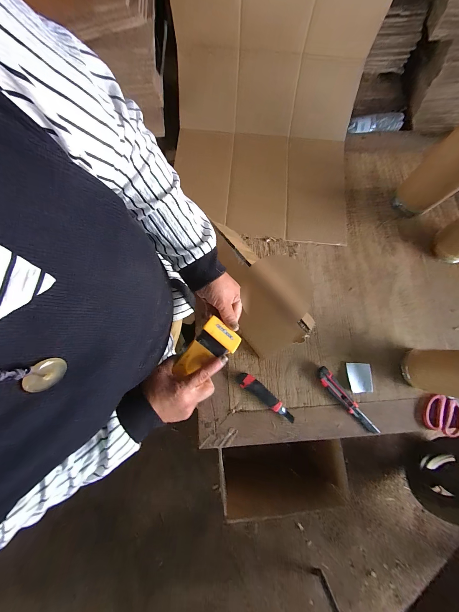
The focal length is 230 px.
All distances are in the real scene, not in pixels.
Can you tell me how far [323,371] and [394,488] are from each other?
3.328 ft

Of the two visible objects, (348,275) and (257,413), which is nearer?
(257,413)

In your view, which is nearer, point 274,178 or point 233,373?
point 233,373

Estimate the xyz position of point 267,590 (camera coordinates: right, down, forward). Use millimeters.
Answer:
(177, 1343, 1070)

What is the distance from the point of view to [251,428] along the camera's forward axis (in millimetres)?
607

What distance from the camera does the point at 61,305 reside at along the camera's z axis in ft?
0.544

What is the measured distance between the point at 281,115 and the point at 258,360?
0.903 m

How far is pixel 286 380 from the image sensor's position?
636 millimetres

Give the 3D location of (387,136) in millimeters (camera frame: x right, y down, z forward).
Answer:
(555, -596, 795)

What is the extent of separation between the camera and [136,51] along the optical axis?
63.1 centimetres

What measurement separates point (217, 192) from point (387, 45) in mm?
619

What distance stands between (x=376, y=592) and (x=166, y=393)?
1.465 metres

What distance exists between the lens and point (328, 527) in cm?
106.3

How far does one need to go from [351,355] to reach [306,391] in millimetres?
166

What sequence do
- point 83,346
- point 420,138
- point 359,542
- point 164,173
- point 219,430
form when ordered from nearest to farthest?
1. point 83,346
2. point 164,173
3. point 219,430
4. point 420,138
5. point 359,542

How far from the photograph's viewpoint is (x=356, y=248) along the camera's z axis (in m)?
0.713

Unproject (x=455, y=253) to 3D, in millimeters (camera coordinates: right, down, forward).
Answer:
(645, -150, 648)

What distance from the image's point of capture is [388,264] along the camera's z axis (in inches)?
27.42

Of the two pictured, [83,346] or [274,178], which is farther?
[274,178]

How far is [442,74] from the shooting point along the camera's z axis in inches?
25.71

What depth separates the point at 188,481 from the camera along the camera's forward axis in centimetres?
130.8

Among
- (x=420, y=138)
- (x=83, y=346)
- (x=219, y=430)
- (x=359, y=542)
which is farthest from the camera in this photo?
(x=359, y=542)

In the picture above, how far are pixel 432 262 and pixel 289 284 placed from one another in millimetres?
433
